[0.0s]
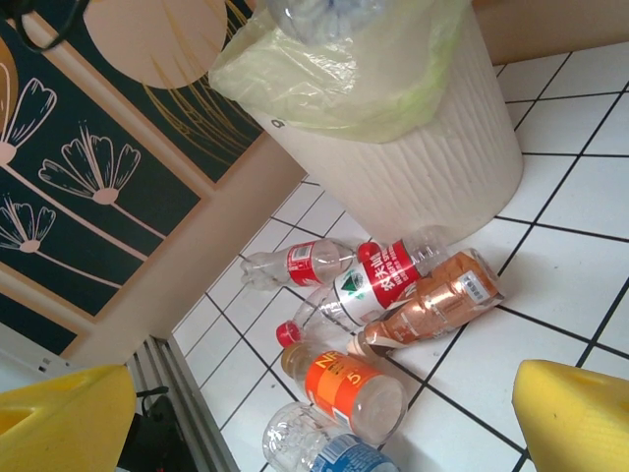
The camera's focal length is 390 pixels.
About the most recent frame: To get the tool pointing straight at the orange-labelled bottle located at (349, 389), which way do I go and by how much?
3 centimeters to the right / 19 centimeters down.

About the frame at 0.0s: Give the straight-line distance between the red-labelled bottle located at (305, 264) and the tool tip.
Approx. 42 centimeters.

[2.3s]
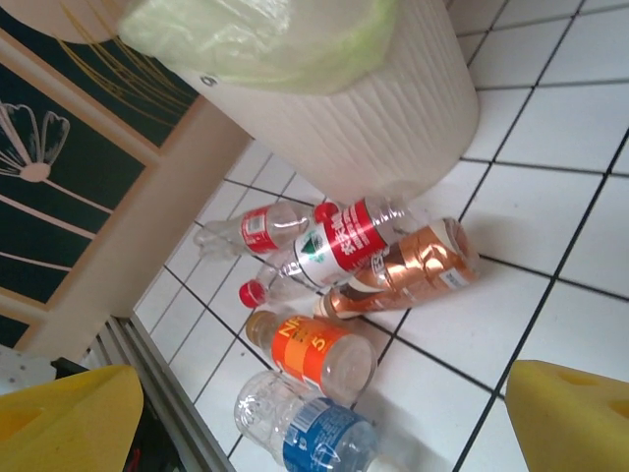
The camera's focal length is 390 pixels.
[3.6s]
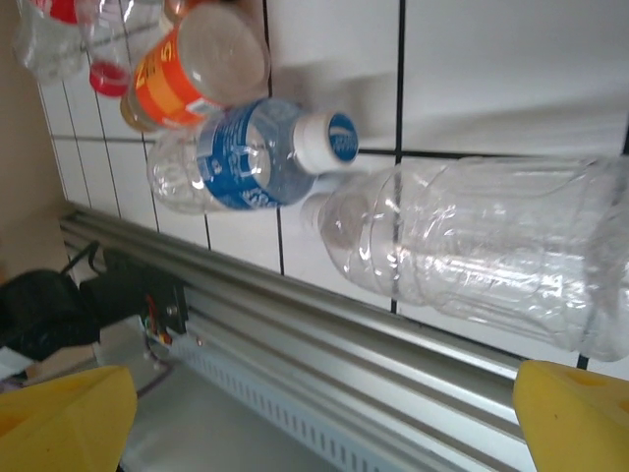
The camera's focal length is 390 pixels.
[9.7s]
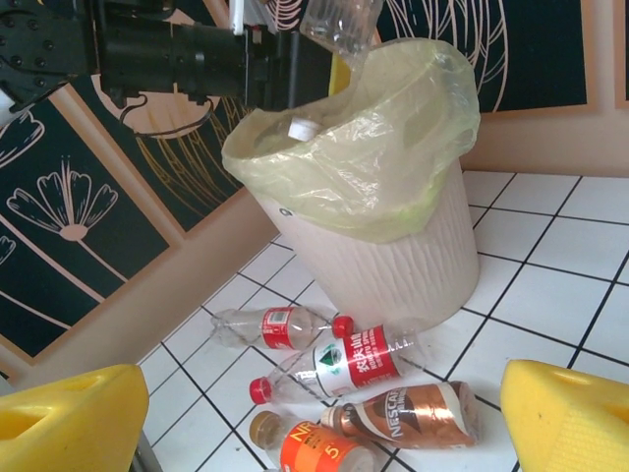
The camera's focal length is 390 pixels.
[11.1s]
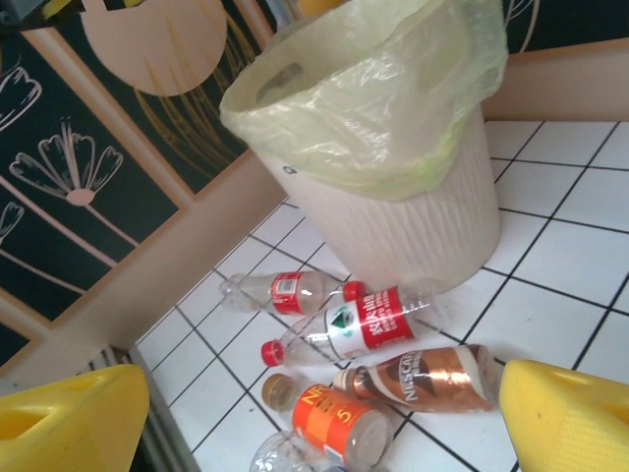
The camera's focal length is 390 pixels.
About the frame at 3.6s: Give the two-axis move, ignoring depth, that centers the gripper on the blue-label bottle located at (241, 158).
4 centimeters to the left / 2 centimeters up.

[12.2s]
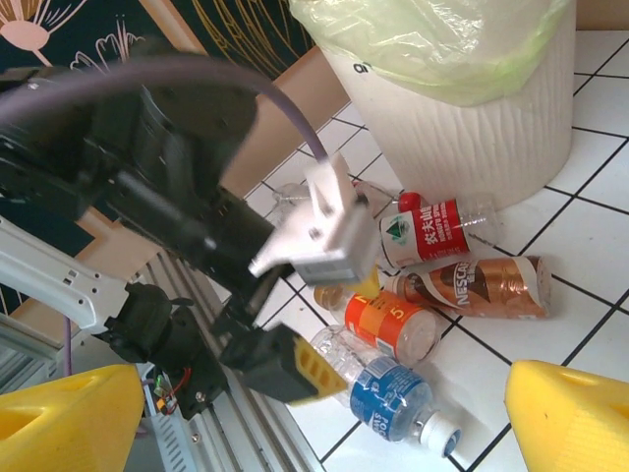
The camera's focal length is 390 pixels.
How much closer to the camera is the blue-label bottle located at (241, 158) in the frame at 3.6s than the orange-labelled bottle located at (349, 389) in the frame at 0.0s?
13 centimeters.

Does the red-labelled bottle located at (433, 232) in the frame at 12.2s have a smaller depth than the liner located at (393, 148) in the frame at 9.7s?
No.

